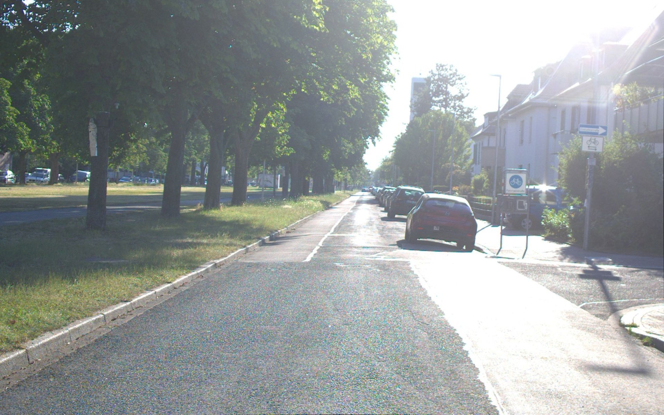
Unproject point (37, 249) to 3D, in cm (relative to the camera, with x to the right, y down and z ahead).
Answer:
(-514, 82, 2087)

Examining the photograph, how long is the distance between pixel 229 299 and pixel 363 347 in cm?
487

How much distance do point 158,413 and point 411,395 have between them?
198 cm

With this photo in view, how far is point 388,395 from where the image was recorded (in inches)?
354

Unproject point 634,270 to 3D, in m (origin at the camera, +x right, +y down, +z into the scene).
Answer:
(6.51, 1.43, 25.35)

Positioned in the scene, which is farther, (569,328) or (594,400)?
(569,328)

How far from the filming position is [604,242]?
33606mm

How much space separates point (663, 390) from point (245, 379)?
3.52m

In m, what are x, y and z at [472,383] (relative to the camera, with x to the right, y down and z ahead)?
(1.17, 1.47, 9.74)

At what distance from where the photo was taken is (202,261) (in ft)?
72.2

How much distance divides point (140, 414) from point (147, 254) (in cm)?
1444

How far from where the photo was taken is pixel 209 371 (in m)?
10.0

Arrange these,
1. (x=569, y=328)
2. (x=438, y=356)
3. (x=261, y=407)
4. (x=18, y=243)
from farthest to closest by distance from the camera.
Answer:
(x=18, y=243)
(x=569, y=328)
(x=438, y=356)
(x=261, y=407)

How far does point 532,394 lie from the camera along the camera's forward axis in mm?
9383

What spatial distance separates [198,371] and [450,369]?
2220mm

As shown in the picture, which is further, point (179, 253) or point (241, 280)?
point (179, 253)

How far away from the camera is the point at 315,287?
1813cm

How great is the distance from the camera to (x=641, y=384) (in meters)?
10.3

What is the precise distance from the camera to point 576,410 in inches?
342

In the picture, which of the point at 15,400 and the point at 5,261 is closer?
the point at 15,400

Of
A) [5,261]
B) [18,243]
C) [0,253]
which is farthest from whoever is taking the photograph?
[18,243]

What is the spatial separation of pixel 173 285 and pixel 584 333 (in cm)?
617

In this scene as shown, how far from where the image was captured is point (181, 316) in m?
14.0
